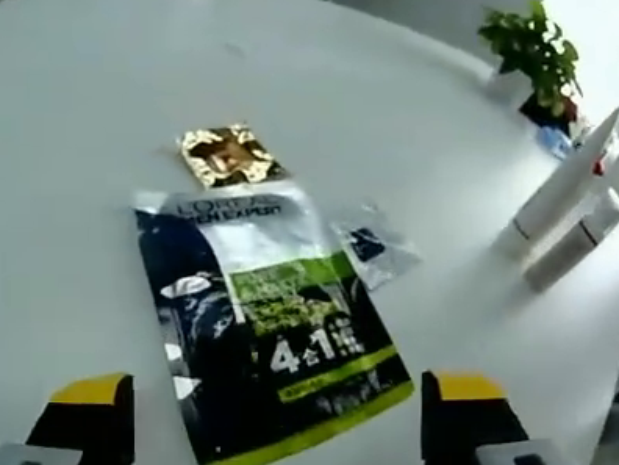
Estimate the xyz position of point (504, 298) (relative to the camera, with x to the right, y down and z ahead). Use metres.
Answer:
(0.168, 0.054, 0.245)

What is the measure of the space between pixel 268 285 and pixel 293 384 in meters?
0.054

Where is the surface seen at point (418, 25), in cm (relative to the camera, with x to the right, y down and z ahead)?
(95.2, -168.5, 225.3)

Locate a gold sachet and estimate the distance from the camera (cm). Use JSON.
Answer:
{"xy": [225, 154], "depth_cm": 23.0}

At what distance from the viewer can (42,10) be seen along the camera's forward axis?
347 millimetres

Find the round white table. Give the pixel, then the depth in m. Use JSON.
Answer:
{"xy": [14, 196], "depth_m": 0.145}

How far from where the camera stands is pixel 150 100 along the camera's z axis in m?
0.248

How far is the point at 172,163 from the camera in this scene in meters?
0.209

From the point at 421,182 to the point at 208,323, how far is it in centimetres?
23.9

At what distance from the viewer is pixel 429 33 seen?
2.216 metres

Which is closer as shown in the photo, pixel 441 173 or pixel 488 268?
pixel 488 268

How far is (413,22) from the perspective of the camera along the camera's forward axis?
2265 millimetres

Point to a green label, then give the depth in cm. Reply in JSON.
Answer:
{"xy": [272, 287], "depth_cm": 17.5}

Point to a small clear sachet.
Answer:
(375, 245)

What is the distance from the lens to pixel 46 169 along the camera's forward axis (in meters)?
0.166

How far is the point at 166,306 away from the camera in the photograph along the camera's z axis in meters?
0.145

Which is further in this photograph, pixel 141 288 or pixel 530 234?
pixel 530 234

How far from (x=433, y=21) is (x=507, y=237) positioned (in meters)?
2.650

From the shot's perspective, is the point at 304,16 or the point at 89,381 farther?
the point at 304,16

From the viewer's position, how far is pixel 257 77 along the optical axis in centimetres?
33.3

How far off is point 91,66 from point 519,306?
0.476 meters
